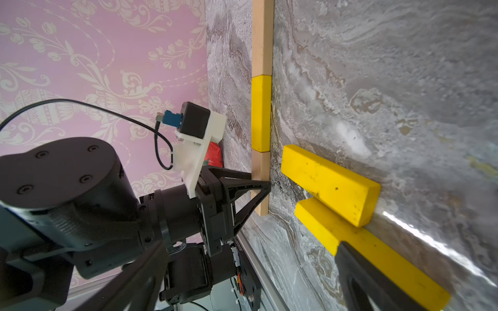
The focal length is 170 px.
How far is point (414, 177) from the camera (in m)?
0.10
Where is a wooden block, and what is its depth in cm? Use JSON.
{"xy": [263, 37], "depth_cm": 20.4}
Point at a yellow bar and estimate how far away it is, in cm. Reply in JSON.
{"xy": [261, 81], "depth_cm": 21.5}
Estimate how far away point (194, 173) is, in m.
0.18
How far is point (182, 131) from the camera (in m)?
0.18
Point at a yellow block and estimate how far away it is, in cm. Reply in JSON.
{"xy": [348, 192], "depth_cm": 12.4}
